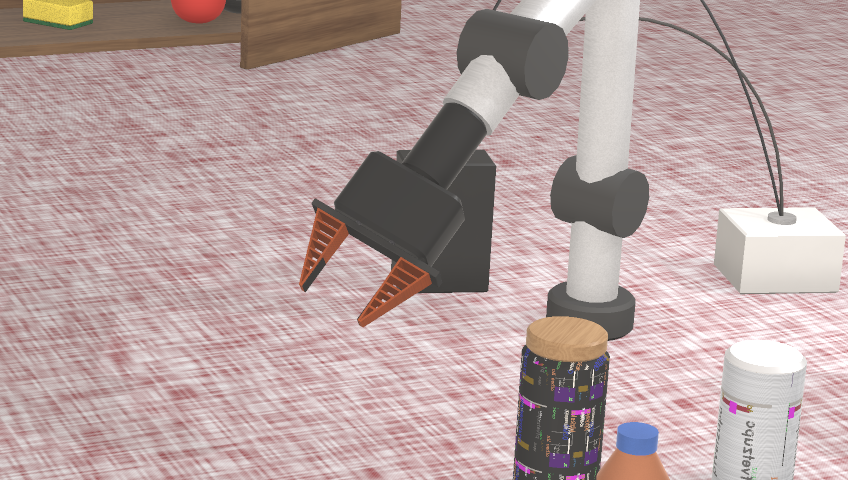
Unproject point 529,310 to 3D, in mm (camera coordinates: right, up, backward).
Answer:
(106, -71, -2111)

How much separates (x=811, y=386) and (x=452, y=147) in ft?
1.470

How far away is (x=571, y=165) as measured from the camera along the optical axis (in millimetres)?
2027

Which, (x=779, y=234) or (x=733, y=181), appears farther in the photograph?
(x=733, y=181)

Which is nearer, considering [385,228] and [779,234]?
[385,228]

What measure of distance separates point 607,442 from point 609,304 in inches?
9.83

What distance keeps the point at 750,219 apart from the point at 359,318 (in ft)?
2.099

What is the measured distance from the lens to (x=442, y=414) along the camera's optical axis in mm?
1856

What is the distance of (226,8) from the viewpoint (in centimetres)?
320.0

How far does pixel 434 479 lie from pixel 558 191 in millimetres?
399

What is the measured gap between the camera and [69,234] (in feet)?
7.410

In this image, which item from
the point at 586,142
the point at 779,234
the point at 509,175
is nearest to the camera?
the point at 586,142

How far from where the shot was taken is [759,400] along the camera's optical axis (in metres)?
1.680

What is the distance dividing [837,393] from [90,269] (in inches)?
30.03

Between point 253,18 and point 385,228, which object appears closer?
point 385,228

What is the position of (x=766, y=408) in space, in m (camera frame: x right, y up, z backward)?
(0.273, -0.134, -1.681)

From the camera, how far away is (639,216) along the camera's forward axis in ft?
6.664

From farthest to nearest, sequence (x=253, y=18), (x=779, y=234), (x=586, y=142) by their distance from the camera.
(x=253, y=18) > (x=779, y=234) > (x=586, y=142)

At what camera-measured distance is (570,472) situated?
1667mm

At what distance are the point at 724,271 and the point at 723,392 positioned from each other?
0.539 m

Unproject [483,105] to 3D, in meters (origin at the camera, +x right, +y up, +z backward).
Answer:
(0.050, 0.113, -1.765)

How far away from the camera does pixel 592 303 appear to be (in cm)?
203.9

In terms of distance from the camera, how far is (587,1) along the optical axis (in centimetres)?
185.6
